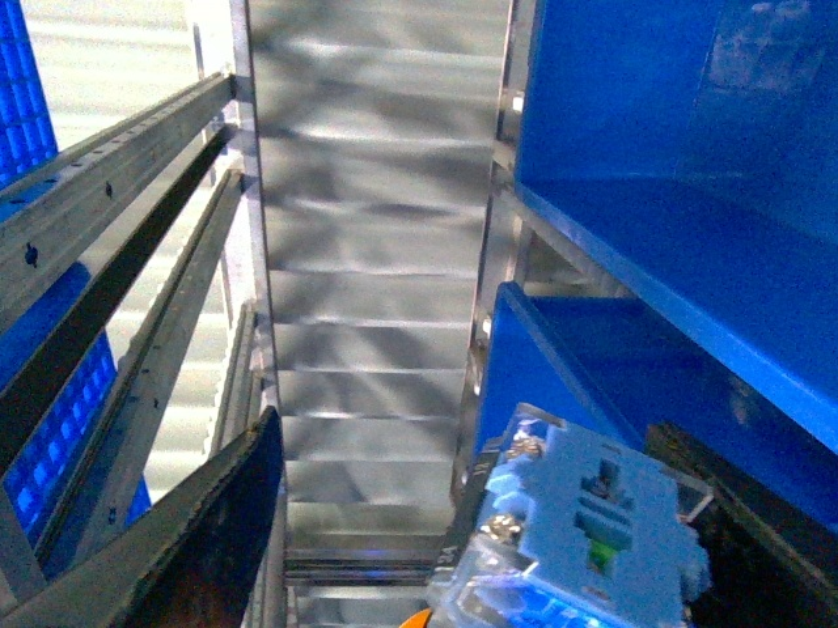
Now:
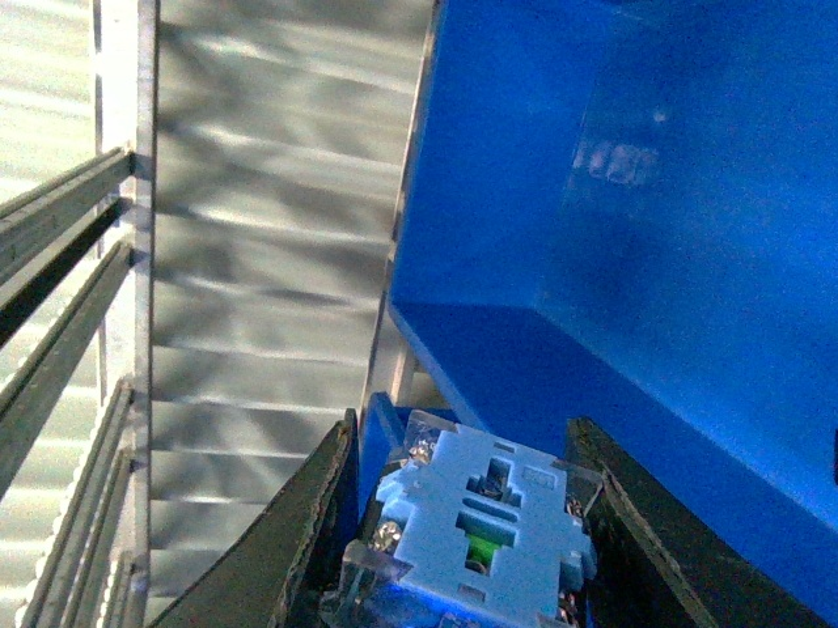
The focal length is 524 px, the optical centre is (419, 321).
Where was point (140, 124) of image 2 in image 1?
[236, 44]
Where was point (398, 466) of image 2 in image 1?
on the gripper
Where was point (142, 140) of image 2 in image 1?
[239, 60]
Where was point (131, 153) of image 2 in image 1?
[231, 76]
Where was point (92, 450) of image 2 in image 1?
[228, 370]
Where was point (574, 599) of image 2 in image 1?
on the gripper
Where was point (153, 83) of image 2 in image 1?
[244, 0]
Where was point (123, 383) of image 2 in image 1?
[247, 307]
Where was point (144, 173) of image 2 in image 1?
[245, 95]
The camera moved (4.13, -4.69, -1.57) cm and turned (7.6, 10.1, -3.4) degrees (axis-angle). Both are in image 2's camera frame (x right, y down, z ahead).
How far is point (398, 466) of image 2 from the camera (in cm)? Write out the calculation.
Same point in image 1: it moves with the camera, so can't triangulate
Depth ≈ 8.1 cm
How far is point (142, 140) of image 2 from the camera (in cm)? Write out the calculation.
Same point in image 1: (239, 60)
Lens distortion: small
Without the rotation = (239, 60) rotated by (-7.6, -10.1, 3.4) degrees = (157, 113)
Disparity in y = 113 - 140 = -27 px
Pixels from centre = 113 - 321 = -208 px
Depth = (focal length * move down - pixels from centre * move ahead) / disparity = (524 * (-4.69) - (-208) * (-1.57)) / (-27) = (-2457.56 - 326.56) / (-27) = -2784.12 / (-27) = 103.1 cm
